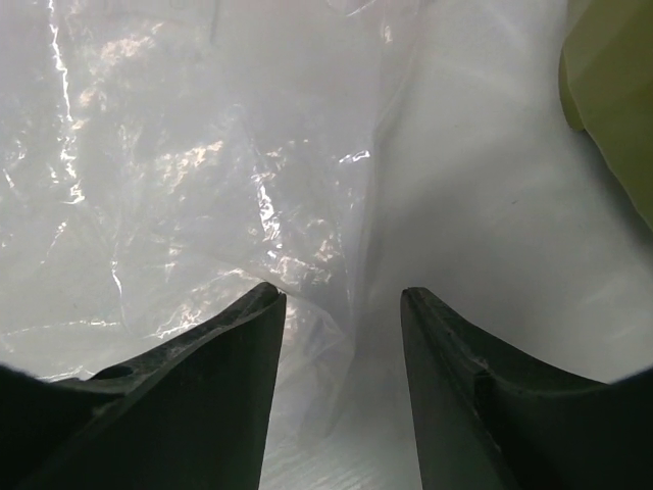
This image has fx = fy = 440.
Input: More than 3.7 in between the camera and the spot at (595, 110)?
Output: yes
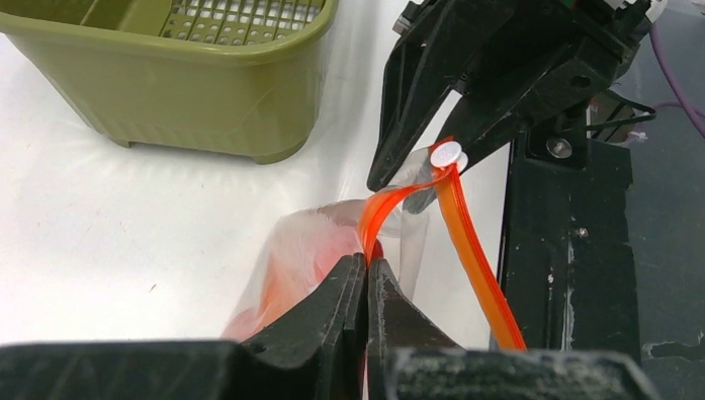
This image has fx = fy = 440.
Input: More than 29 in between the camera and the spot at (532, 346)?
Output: no
